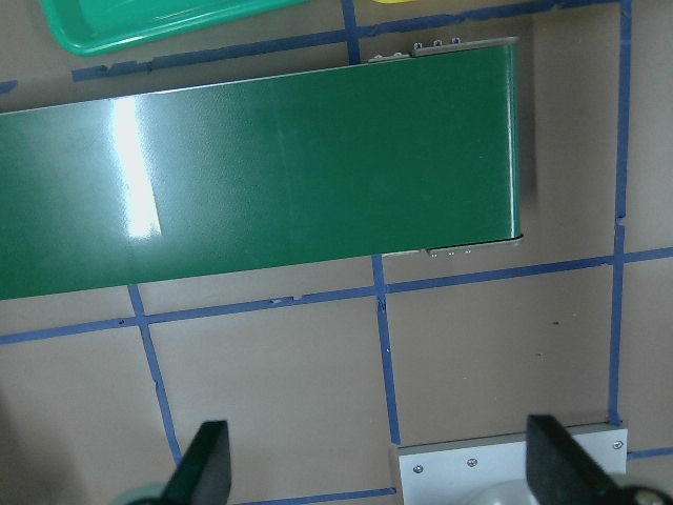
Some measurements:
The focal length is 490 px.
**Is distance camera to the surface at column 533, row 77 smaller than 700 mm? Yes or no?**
Yes

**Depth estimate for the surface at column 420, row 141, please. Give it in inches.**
About 14.8 in

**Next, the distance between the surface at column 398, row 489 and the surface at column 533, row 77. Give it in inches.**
About 18.1 in

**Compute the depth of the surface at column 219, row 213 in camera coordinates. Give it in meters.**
About 0.394 m

